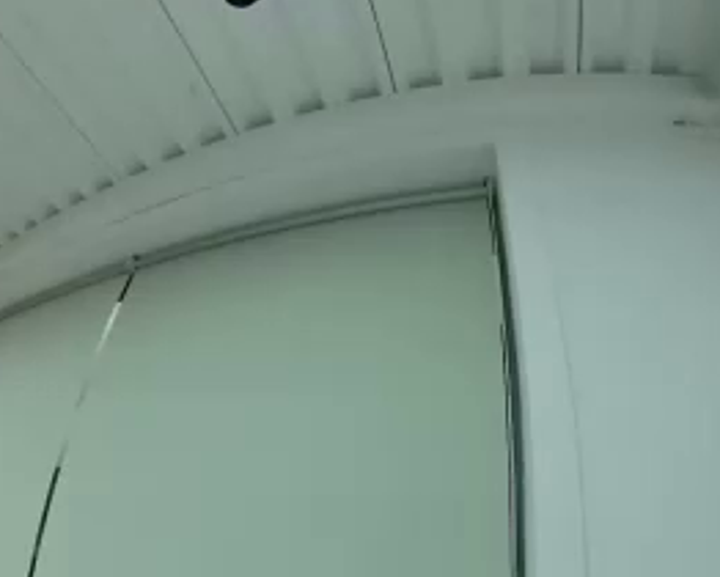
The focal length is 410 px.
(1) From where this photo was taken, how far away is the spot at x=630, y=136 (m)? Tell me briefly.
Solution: The spot at x=630, y=136 is at a depth of 1.403 m.
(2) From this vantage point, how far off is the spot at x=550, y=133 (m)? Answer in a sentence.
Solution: From the viewpoint of this photo, the spot at x=550, y=133 is 1.508 m away.
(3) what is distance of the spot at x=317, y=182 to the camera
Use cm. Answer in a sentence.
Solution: From where the picture was taken, the spot at x=317, y=182 is about 172.8 cm away.
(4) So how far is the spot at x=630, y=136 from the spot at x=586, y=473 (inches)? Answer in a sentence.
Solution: The actual distance between the spot at x=630, y=136 and the spot at x=586, y=473 is close to 50.2 in.
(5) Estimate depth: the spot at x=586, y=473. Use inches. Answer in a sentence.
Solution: From where the picture was taken, the spot at x=586, y=473 is about 27.2 in away.
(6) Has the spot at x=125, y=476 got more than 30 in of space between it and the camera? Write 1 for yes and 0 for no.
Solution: 1
